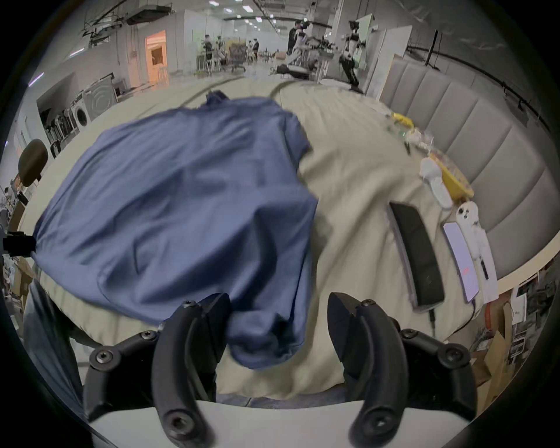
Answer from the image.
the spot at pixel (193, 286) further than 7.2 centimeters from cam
Yes
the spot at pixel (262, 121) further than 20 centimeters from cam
Yes
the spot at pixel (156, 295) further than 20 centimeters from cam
No
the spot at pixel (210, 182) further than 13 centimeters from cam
Yes
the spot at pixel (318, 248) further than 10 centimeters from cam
Yes
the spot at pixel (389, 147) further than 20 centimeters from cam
Yes
